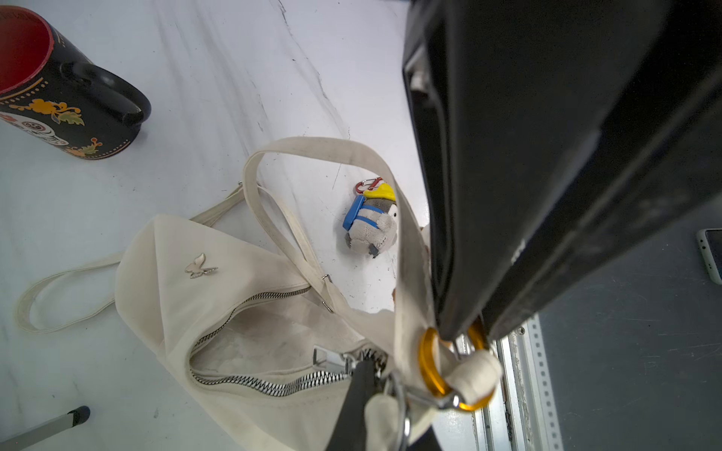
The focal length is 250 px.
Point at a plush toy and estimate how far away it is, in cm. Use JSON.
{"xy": [369, 223], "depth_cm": 28.7}
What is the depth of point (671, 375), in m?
0.341
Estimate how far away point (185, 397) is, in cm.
27.6
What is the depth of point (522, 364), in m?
0.327
